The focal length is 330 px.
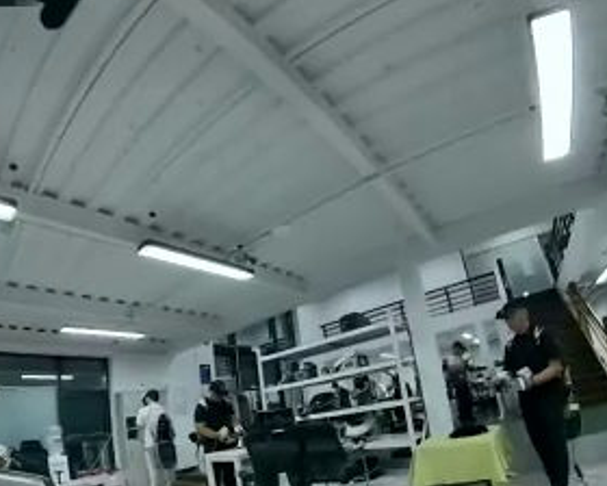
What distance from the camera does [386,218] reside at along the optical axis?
3.559 metres

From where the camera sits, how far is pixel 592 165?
277.1 centimetres

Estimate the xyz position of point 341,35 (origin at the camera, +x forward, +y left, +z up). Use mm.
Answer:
(1826, -183, 1186)

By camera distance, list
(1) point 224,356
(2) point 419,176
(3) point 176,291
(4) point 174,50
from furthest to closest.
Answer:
(1) point 224,356, (3) point 176,291, (2) point 419,176, (4) point 174,50

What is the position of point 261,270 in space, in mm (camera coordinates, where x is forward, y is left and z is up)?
(4171, 532, -328)

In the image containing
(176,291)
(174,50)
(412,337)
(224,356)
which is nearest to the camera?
(174,50)

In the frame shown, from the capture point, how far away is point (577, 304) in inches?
166.07

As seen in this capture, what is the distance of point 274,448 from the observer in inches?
92.18

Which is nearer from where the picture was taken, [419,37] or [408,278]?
[419,37]

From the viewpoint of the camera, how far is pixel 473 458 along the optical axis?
1.839m

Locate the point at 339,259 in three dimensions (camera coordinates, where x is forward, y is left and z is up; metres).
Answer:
(4.273, -0.456, -0.200)

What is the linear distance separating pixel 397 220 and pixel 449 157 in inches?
39.66

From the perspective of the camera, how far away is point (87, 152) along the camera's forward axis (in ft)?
7.397

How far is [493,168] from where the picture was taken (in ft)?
9.482

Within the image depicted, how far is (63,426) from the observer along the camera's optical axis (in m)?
4.554

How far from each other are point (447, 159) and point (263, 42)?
5.975 ft

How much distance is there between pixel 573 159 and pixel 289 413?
3.665m

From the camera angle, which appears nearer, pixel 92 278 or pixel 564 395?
pixel 564 395

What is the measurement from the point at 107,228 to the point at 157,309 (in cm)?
237.6

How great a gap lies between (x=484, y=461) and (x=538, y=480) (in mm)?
1116

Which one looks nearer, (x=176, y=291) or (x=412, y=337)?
(x=412, y=337)

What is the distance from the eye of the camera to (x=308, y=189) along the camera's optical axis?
3.026 metres

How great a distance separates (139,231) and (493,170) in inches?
132.34
